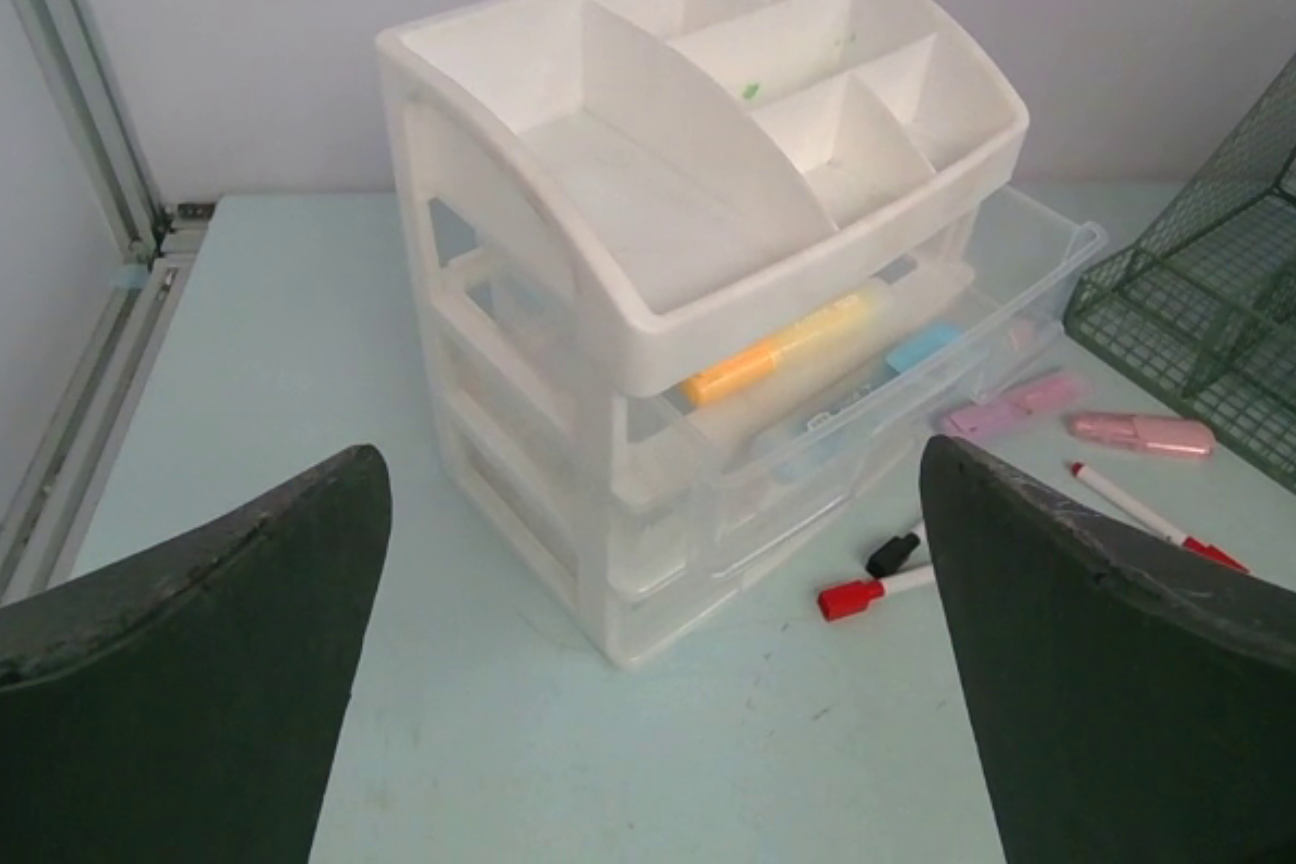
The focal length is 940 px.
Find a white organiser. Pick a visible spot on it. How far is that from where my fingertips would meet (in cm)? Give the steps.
Where the fingertips would meet: pixel (648, 458), depth ≈ 14.9 cm
White organiser: pixel (708, 131), depth ≈ 37.9 cm
Ahead = object depth − fingertip depth = 37.9 − 14.9 = 23.0 cm
Right of the fingertips ≈ 2.2 cm
Down from the fingertips ≈ -10.5 cm
Total distance = √(ahead² + right² + down²) = √(23.0² + 2.2² + (-10.5)²) = 25.4 cm
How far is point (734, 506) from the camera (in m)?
0.381
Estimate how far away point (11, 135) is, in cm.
56.7
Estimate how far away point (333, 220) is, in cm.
70.3
